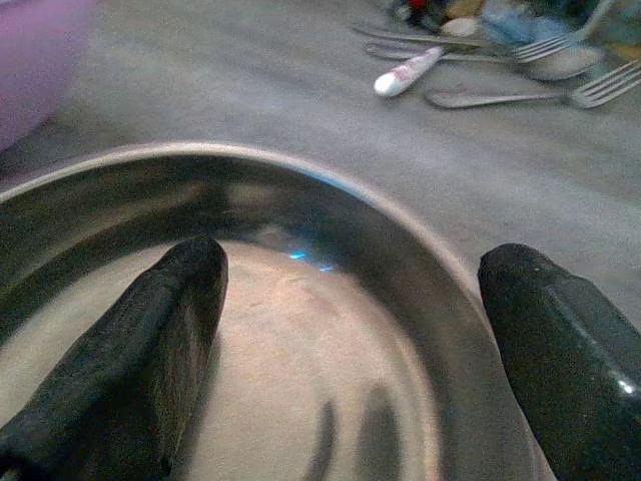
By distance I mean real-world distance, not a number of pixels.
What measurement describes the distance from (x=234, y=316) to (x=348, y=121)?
0.116m

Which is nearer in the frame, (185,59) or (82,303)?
(82,303)

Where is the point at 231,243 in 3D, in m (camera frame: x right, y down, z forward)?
(-0.028, 0.003, 0.132)

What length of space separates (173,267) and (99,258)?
2.19 inches

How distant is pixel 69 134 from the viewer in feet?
0.491

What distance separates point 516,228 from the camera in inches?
6.52

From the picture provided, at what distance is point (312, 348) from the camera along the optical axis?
0.384ft

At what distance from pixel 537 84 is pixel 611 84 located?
0.075 m

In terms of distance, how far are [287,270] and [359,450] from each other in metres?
0.057

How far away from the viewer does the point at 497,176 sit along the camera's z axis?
19.0 centimetres

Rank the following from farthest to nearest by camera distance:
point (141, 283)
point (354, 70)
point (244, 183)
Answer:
point (354, 70) > point (244, 183) > point (141, 283)

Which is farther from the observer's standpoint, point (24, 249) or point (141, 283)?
point (24, 249)

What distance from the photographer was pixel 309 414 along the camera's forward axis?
0.343 feet

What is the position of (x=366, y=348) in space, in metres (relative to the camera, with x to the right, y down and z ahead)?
(0.014, 0.034, 0.119)

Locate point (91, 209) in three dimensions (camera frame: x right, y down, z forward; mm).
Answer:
(-65, -7, 116)

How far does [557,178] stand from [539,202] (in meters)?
0.029

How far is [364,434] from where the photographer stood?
0.338 feet

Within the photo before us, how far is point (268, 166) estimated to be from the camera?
0.422ft

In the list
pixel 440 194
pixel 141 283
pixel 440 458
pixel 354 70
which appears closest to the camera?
pixel 141 283

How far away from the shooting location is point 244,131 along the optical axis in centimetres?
17.2

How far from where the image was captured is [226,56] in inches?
8.40

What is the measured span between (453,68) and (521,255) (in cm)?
21.6

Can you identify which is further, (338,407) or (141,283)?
(338,407)
